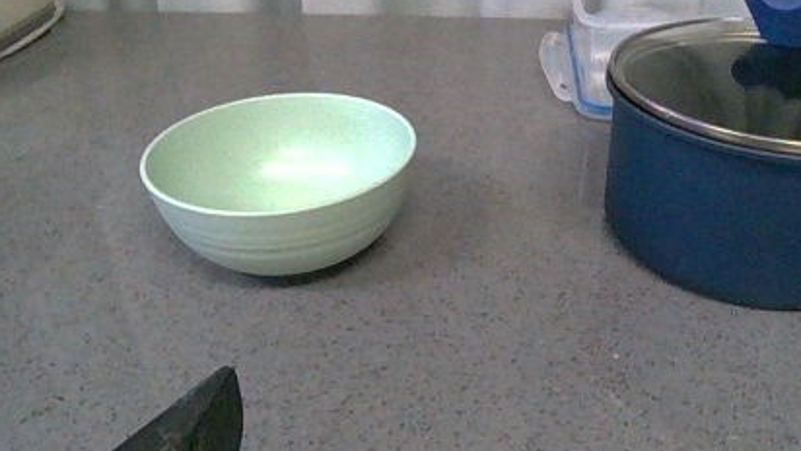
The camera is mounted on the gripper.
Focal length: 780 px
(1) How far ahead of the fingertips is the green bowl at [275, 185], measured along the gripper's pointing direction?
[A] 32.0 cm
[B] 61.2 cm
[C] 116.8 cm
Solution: [A] 32.0 cm
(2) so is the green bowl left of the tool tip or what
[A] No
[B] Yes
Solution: [B] Yes
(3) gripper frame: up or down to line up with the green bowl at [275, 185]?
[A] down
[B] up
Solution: [A] down
